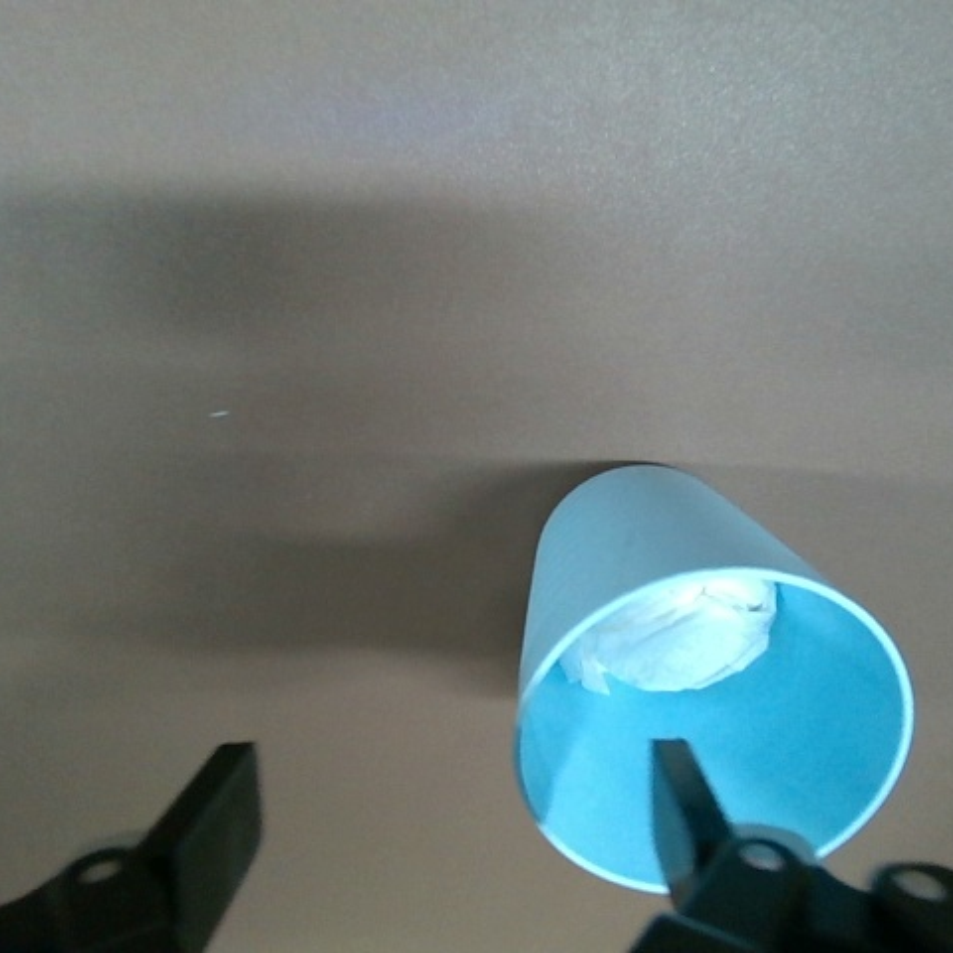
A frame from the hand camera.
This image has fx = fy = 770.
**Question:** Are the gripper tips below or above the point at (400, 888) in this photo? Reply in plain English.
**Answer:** The gripper tips appear above the point at (400, 888) in the photo.

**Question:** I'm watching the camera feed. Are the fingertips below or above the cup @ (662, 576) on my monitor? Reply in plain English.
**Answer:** In the 2D image, the fingertips are below the cup @ (662, 576).

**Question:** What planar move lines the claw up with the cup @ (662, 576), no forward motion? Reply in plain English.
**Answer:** Lining the jaws up with the cup @ (662, 576) requires a translation of 1.5 inches to the right and 1.8 inches up.

